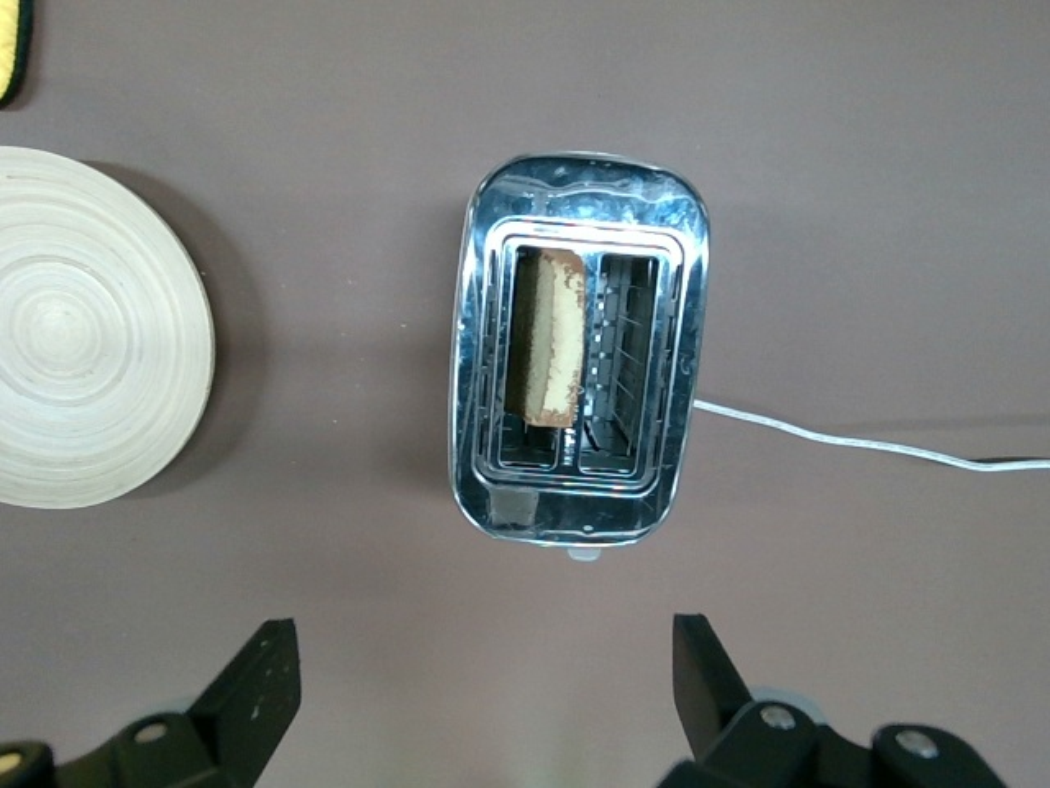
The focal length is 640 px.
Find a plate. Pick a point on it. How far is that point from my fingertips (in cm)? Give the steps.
Where the fingertips would meet: pixel (487, 627), depth ≈ 16.4 cm
Plate: pixel (107, 337), depth ≈ 56.2 cm
Forward = object depth − fingertip depth = 56.2 − 16.4 = 39.8 cm
Right of the fingertips ≈ -36.6 cm
Down from the fingertips ≈ -11.3 cm
Straight-line distance = √(forward² + right² + down²) = √(39.8² + (-36.6)² + (-11.3)²) = 55.2 cm
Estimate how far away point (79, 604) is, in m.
0.62
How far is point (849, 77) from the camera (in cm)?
53.3
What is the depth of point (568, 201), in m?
0.38
